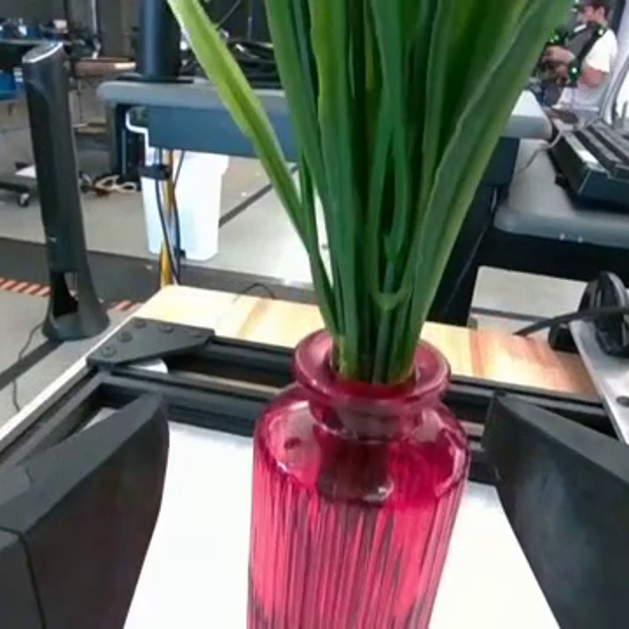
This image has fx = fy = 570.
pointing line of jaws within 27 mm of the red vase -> yes
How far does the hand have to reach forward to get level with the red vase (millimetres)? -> 6
